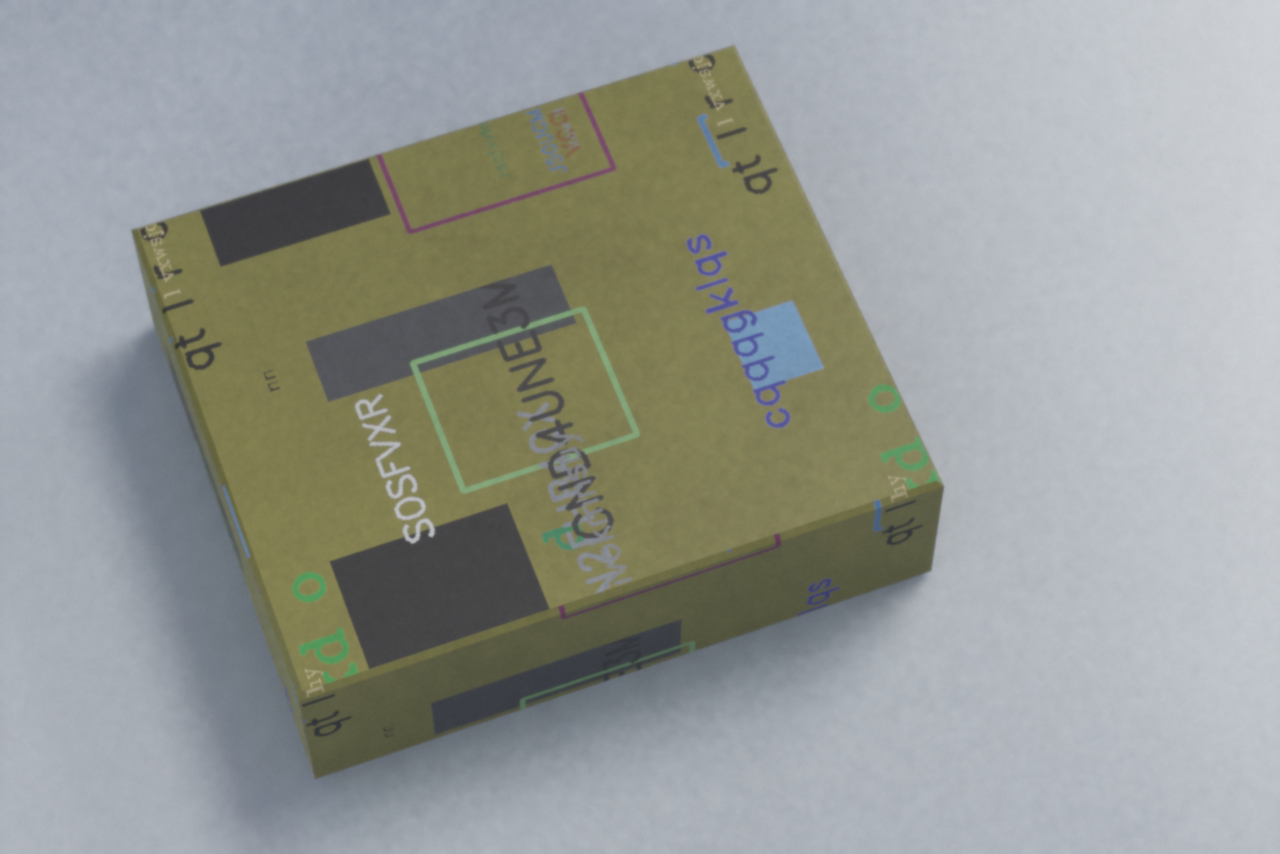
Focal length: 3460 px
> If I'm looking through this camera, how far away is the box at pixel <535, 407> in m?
The camera is 0.451m from the box at pixel <535, 407>.
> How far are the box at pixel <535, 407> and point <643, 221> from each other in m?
That's roughly 0.032m.
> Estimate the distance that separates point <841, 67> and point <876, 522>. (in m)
Around 0.089m.
